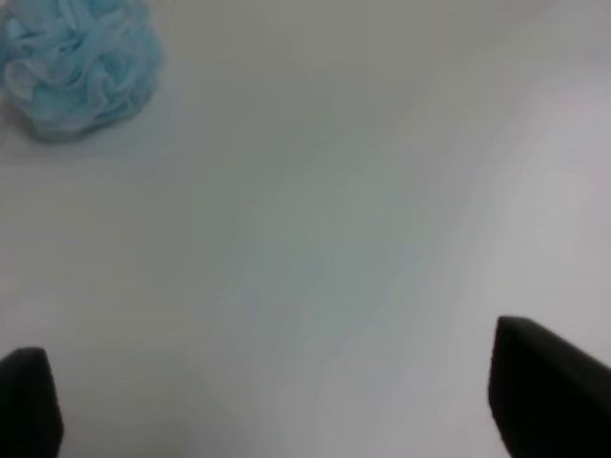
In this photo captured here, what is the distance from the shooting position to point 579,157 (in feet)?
1.573

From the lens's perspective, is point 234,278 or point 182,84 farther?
point 182,84

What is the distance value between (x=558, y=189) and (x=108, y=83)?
1.180ft

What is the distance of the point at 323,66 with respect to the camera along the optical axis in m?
0.547

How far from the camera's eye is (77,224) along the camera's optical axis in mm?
454

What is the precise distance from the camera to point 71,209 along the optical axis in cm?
46.2

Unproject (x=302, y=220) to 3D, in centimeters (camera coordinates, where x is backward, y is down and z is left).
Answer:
(-45.1, -1.6, 0.7)

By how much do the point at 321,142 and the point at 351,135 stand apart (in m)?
0.027

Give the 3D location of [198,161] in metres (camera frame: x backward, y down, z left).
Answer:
(-0.486, -0.066, 0.094)

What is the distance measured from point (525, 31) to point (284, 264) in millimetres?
343

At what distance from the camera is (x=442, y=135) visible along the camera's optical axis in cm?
49.6

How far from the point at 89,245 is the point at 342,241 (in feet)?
0.623

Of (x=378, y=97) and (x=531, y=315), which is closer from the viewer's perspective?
(x=531, y=315)

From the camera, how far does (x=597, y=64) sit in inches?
21.28

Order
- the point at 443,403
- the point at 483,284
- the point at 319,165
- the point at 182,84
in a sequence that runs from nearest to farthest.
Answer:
the point at 443,403 < the point at 483,284 < the point at 319,165 < the point at 182,84

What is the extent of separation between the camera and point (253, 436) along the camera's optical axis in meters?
0.362

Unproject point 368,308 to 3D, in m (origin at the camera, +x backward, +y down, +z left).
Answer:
(-0.408, 0.047, -0.040)

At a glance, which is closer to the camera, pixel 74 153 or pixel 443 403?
pixel 443 403

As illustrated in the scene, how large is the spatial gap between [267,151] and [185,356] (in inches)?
7.38

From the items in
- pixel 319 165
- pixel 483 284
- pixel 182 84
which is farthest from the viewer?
pixel 182 84

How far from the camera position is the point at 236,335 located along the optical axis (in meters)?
0.399

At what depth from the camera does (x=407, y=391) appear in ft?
1.232

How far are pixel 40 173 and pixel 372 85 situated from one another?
29.4 centimetres
